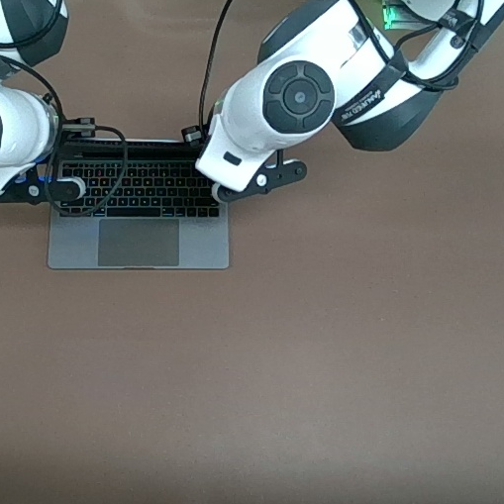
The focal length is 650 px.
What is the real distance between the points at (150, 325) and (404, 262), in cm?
44.4
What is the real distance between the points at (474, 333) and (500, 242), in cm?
17.1
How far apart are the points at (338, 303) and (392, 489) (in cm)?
29.5
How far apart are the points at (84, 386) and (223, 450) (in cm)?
23.9
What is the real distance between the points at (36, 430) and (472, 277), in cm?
75.8
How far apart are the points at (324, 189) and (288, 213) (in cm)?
8.0
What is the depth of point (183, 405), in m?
1.021
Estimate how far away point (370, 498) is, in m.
0.979
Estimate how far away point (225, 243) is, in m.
1.102
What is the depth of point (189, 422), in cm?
101.0
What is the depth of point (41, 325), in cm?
106.0
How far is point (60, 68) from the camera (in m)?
1.219
